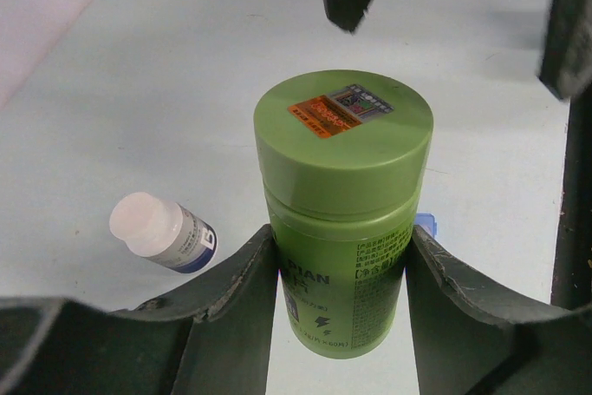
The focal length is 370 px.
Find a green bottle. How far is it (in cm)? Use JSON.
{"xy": [344, 121], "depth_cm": 9.8}
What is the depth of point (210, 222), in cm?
36.6
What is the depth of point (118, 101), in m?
0.473
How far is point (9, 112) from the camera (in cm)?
50.2
